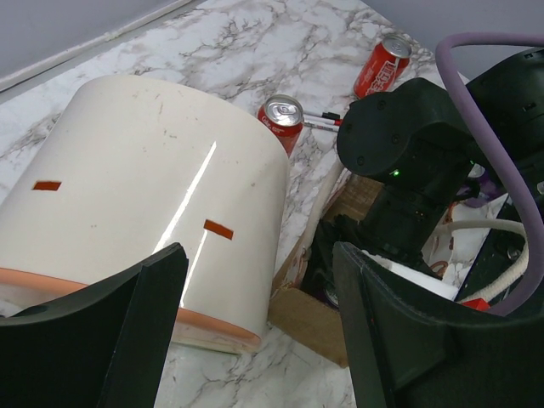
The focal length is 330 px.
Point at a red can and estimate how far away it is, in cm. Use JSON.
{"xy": [389, 59], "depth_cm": 54.8}
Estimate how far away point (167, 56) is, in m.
0.592
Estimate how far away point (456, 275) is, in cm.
52.7
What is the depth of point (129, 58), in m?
0.573
